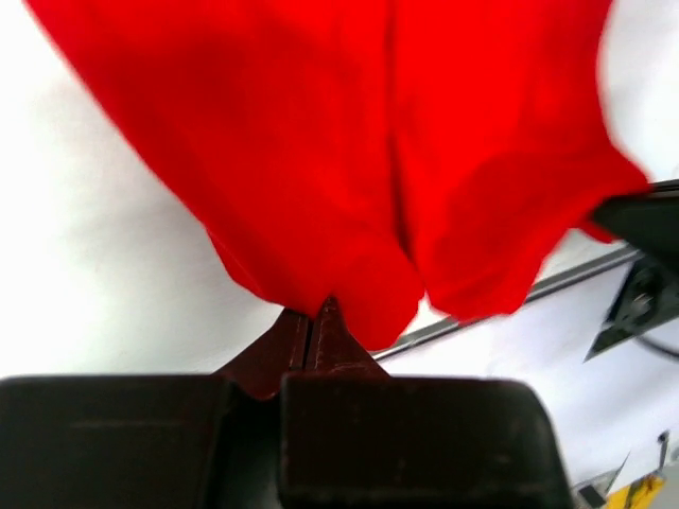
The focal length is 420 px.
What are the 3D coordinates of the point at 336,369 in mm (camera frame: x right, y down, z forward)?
(1, 22, 82)

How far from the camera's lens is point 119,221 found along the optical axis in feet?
0.556

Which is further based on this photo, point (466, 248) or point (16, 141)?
point (466, 248)

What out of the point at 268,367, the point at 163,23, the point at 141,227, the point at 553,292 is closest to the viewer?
the point at 268,367

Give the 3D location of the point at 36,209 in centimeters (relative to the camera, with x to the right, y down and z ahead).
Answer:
(-11.2, -1.9, 15.6)

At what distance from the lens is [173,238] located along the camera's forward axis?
0.598ft

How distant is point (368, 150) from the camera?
18.5cm

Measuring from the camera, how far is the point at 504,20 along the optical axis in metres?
0.178

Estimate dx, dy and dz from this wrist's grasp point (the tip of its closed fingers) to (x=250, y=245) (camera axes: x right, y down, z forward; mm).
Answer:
(-29, -22, 30)

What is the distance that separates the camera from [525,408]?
0.034 m

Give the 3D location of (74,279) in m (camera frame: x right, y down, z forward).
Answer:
(-0.109, 0.009, 0.176)

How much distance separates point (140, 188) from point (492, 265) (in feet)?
0.539

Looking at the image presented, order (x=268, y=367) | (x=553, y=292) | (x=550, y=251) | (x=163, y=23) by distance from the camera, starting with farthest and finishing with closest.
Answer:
(x=553, y=292)
(x=550, y=251)
(x=163, y=23)
(x=268, y=367)

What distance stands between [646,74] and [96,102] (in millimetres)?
278

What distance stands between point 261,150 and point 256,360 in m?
0.104

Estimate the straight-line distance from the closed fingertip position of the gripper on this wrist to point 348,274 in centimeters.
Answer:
4.2

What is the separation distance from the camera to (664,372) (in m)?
0.499

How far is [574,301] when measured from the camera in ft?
1.073

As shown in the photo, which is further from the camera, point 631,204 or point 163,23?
point 631,204

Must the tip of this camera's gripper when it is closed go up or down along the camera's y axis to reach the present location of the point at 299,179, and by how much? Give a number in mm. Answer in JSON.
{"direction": "up", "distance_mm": 51}

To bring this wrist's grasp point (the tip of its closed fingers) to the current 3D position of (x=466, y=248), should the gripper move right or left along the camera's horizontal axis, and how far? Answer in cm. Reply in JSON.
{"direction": "right", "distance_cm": 7.3}

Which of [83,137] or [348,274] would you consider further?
[348,274]

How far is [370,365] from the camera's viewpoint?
0.085 metres

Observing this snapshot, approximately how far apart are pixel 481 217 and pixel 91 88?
17.6 centimetres

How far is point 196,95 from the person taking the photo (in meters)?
0.149

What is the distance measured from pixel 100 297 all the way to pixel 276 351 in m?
0.130

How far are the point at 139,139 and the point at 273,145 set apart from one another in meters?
0.050
